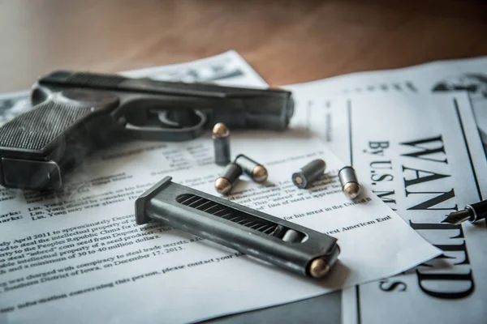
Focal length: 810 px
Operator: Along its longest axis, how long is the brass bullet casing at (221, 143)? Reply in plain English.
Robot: Roughly 0.024 m.
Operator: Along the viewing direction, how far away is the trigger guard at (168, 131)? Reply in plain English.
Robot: About 0.462 m from the camera.
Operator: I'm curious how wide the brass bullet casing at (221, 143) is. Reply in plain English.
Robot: 0.009 m wide.
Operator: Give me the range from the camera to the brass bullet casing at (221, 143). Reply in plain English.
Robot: 0.446 m or so.
